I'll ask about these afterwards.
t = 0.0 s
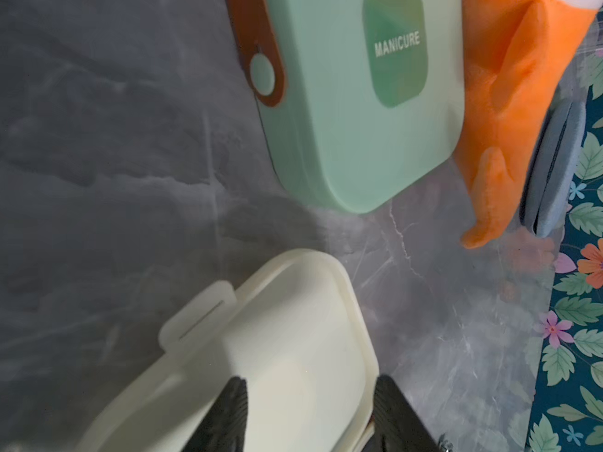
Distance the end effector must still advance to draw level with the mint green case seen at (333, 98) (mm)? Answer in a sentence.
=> The forward distance from the fingertips along the gripper's pointing direction to the mint green case seen at (333, 98) is 43 millimetres.
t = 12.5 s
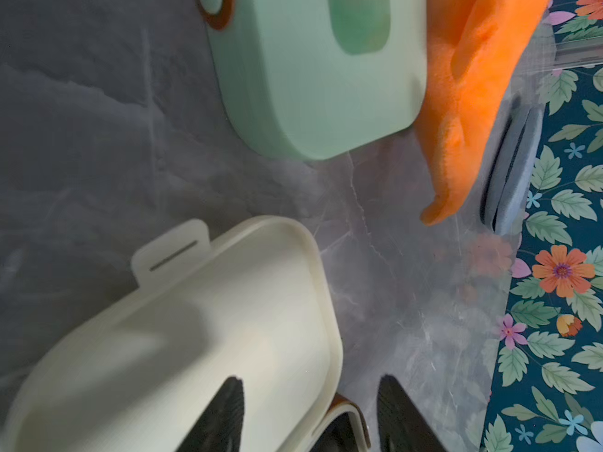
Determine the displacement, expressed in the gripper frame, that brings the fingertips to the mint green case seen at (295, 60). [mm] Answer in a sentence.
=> The move that takes the tool tip to the mint green case seen at (295, 60), in its own frame, is 7 millimetres left, 86 millimetres up and 47 millimetres forward.
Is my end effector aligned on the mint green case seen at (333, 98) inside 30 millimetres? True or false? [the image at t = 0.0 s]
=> false
